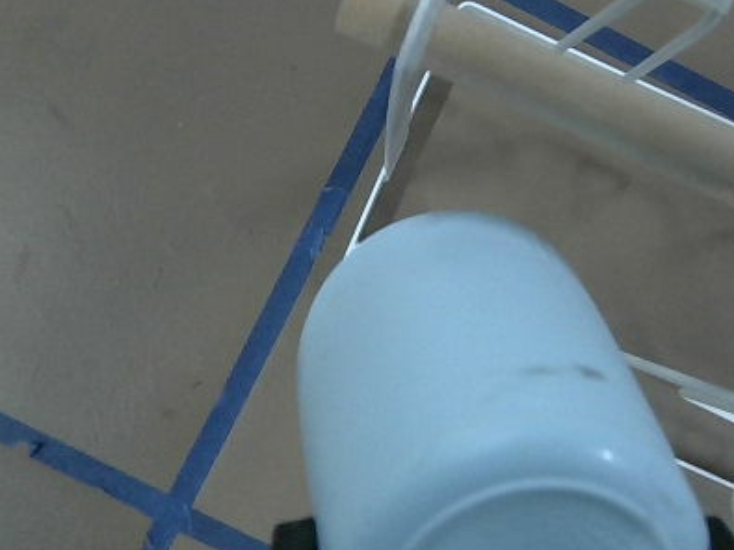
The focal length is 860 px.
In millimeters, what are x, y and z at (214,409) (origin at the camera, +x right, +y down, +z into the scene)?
(-57, 51, 334)

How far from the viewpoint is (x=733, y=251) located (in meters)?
0.330

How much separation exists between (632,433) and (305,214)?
21.8 centimetres

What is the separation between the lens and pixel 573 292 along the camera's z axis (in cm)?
16.8

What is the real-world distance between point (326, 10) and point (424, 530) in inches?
10.00

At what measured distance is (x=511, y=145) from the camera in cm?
33.2

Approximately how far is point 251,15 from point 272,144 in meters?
0.051

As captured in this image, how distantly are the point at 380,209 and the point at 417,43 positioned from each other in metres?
0.175

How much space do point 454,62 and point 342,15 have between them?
0.023 meters

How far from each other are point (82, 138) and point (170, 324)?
78 millimetres

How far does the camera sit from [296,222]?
1.097ft

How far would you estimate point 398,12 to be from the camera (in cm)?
16.0

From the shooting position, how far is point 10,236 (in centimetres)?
33.7

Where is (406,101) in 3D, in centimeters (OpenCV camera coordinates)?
(1.5, -6.7, 33.1)

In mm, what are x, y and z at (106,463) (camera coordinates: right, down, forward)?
(-97, 70, 334)

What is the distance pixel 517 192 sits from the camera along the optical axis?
332mm

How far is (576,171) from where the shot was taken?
1.088ft

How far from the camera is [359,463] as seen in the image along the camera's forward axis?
13.9 centimetres
